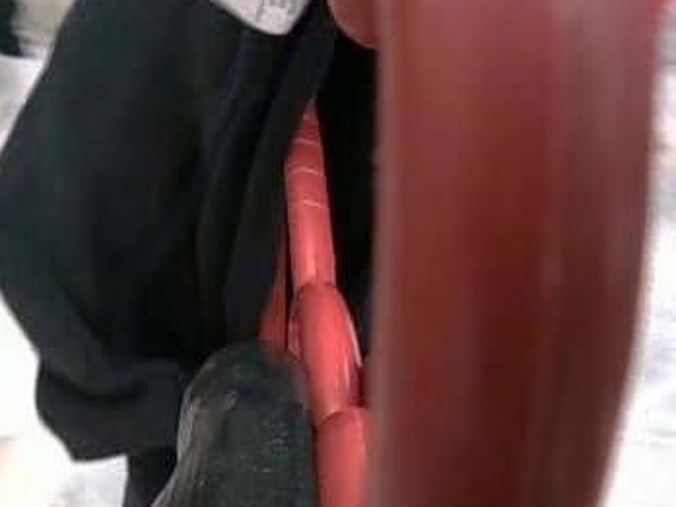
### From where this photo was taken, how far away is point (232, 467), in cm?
6.3

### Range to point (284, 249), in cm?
12.7

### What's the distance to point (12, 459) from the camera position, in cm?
82.0

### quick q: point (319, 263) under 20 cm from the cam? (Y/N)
Y

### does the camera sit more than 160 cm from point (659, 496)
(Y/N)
N

